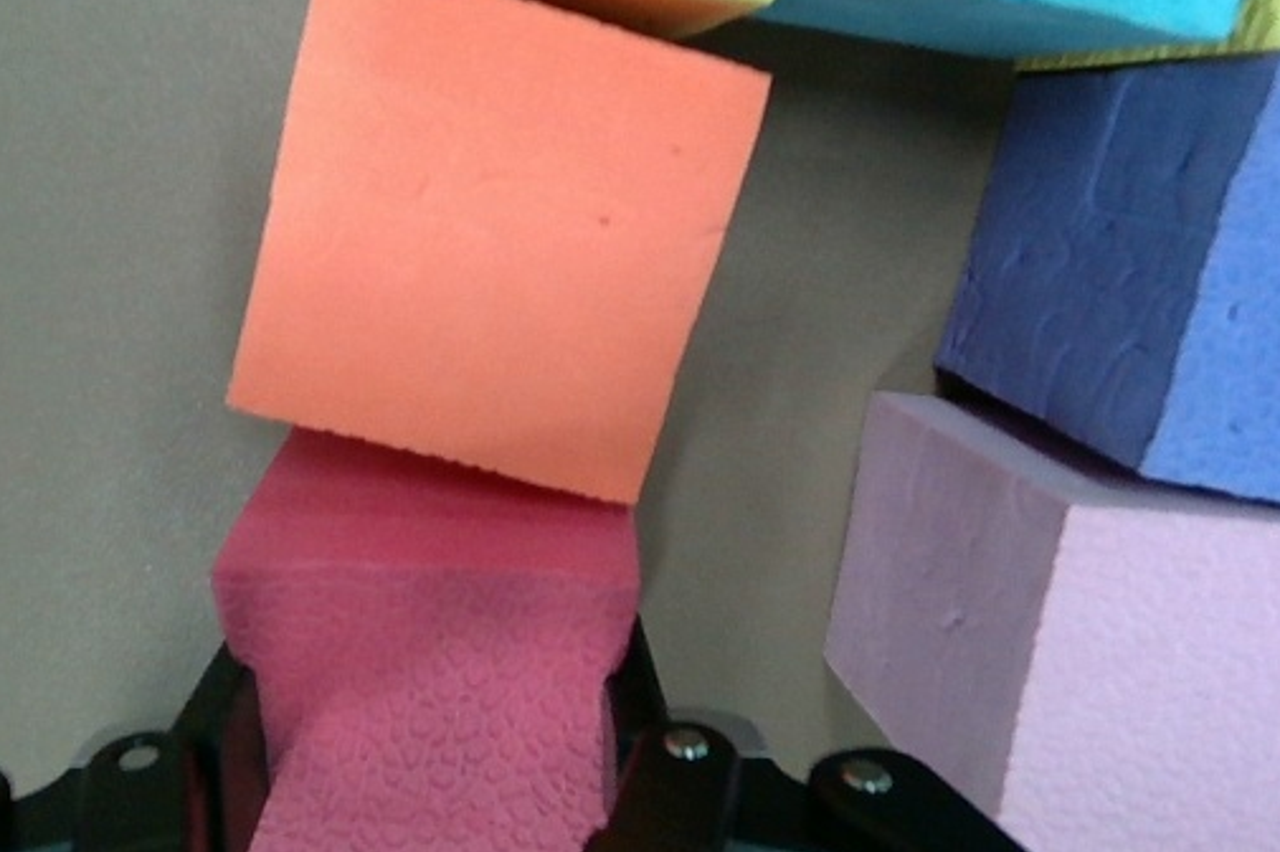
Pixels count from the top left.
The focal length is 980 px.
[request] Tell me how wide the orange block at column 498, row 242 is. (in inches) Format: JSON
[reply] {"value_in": 2.3}
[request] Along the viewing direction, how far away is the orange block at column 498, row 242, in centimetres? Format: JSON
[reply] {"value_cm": 12.8}
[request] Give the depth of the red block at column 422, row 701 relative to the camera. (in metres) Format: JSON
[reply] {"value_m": 0.130}
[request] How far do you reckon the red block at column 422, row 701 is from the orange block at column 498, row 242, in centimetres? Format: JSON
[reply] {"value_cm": 6.2}
